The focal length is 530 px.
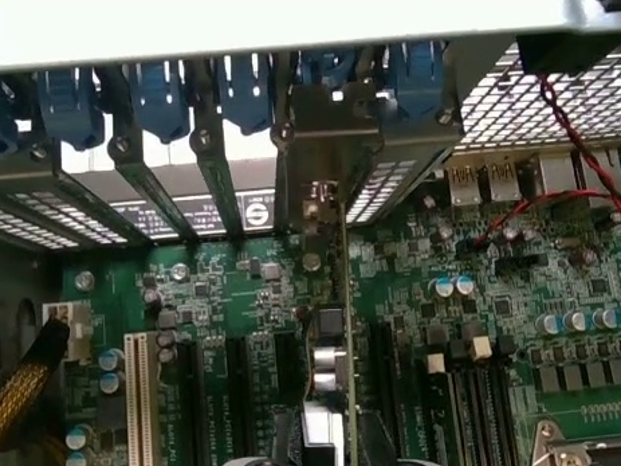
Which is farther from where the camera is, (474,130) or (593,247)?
(593,247)

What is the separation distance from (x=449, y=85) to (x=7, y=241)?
6.33 inches

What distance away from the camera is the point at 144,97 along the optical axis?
11.7cm

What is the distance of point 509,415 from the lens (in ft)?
0.743

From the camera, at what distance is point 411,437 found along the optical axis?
224mm

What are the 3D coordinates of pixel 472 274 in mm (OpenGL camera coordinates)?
(72, -19, -240)

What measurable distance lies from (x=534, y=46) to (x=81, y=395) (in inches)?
8.17

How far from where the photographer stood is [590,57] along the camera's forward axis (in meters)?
0.115

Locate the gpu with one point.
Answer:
(327,329)

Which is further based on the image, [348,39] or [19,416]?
[19,416]

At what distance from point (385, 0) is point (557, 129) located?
0.440 ft

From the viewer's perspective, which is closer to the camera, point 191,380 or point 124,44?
point 124,44

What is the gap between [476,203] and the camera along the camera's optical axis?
0.756 ft

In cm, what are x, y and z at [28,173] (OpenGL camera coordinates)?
(-6.9, 1.5, -12.6)

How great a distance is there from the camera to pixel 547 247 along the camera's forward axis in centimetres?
24.5

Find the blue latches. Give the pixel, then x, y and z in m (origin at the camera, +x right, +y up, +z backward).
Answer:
(157, 101), at (-0.035, 0.030, -0.118)

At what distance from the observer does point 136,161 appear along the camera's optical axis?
130 millimetres

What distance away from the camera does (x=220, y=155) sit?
5.26 inches

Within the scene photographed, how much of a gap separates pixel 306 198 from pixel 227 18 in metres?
0.092
